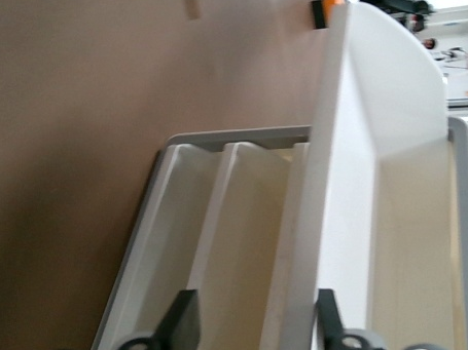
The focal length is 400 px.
Based on the hand-eye camera, up or down to aim at the drawer at (362, 176)?
Answer:
Up.
How far should you strafe to line up with the drawer at (362, 176), in centimetres?
Answer:
Right 7.1 cm.
How far ahead of the fingertips is the drawer at (362, 176), measured along the gripper's pointing direction, in centimetres?
Answer:
14.6 cm.
